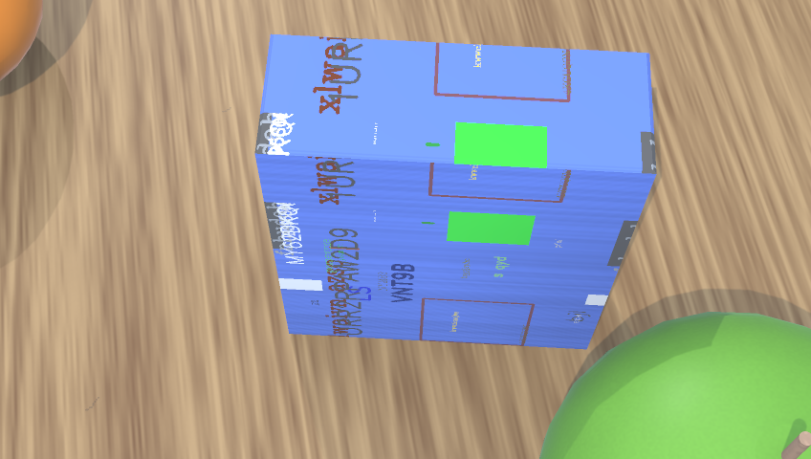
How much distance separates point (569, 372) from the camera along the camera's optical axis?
11.60 inches

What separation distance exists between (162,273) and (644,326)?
0.126m

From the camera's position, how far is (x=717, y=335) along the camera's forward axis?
227mm

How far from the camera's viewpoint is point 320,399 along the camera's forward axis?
29.0 cm

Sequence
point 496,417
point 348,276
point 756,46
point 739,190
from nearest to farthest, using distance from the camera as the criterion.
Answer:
point 348,276, point 496,417, point 739,190, point 756,46

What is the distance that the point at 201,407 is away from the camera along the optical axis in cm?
28.9

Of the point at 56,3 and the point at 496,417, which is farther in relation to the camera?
the point at 56,3

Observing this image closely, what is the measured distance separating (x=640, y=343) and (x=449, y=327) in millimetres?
65

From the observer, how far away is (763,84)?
0.337 metres

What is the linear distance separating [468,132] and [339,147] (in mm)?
25

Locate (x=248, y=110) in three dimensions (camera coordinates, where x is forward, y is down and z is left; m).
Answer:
(0.330, -0.034, 0.045)

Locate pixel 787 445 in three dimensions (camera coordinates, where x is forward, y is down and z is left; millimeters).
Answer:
(208, 38, -68)

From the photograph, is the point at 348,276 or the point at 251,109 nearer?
the point at 348,276

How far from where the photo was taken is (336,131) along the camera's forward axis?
0.222 meters

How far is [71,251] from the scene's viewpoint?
0.309 m

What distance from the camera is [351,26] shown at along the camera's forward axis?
1.131 feet

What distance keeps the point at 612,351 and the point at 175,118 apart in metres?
0.149
